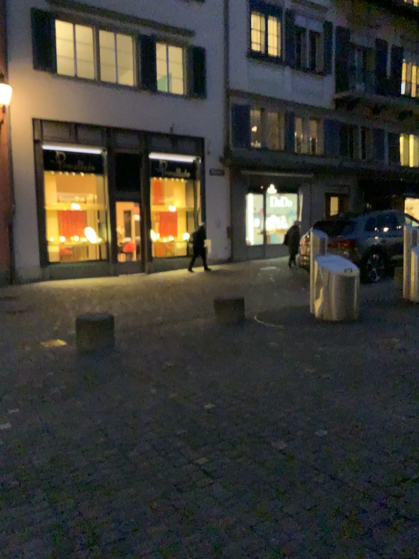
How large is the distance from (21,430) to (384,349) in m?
3.59

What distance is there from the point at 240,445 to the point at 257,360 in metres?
1.93

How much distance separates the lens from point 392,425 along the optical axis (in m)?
3.09

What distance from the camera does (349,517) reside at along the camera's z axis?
7.15ft

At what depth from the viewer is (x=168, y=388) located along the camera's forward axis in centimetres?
415

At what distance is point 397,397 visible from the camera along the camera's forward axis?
3.58m

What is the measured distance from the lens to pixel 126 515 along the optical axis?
226cm

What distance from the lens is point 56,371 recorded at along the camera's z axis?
479cm

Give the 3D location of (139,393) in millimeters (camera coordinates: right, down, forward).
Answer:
(-599, 1040, 4066)

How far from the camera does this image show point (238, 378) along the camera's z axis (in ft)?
14.3

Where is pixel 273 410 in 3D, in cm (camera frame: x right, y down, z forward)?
(48, 103, 351)

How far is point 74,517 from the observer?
2264 millimetres

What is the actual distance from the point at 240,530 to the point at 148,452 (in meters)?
0.97

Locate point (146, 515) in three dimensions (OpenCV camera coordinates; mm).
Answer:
(-301, 1166, 2254)

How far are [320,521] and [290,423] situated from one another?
1.10 m

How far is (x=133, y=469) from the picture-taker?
107 inches
